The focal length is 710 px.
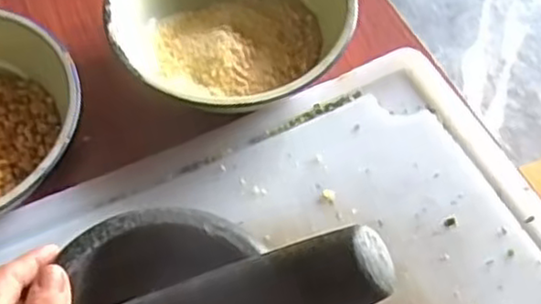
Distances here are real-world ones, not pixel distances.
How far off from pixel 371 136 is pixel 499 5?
0.856 meters

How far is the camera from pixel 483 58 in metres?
1.229

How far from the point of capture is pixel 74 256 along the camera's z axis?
37.8 centimetres

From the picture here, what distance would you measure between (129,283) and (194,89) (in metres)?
0.212

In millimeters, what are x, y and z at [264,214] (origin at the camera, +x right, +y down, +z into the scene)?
(-4, 45, 511)

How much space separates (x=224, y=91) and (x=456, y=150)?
18.5cm

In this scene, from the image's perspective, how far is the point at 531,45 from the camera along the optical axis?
4.106 ft

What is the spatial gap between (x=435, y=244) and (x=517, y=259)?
0.056m

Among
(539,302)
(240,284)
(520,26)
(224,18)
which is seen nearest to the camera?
(240,284)

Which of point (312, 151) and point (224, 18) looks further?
point (224, 18)

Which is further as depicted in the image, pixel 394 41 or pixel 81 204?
pixel 394 41

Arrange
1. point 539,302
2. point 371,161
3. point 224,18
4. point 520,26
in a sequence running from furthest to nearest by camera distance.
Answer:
point 520,26
point 224,18
point 371,161
point 539,302

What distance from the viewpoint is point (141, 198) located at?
0.518 meters

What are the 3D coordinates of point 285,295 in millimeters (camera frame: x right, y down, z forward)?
(7, 65, 325)

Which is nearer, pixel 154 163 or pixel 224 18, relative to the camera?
pixel 154 163

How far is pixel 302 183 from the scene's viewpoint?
52.5cm

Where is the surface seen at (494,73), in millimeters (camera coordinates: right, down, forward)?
(377, -132, 1219)

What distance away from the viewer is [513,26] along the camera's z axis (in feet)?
4.198

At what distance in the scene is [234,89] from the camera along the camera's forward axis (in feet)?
1.873

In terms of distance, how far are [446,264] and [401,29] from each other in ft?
0.729

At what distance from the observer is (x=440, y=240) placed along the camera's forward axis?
50.2 cm

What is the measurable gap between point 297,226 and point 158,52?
0.626 ft

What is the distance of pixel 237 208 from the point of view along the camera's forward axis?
512 millimetres
